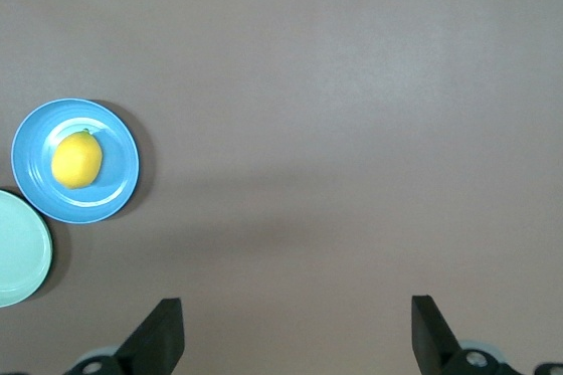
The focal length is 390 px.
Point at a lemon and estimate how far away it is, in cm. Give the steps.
Pixel: (76, 160)
Edges: (57, 181), (97, 141)
Size in pixels = sqrt((97 - 57)^2 + (181 - 141)^2) = 57 px
Actual size: about 8.0 cm
Depth = focal length * actual size / size in pixels = 390 * 8.0 / 57 = 54.7 cm
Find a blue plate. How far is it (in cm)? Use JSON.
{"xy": [116, 181], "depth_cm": 62.1}
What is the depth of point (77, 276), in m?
0.649
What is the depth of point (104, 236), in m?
0.641
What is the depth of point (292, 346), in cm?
66.3
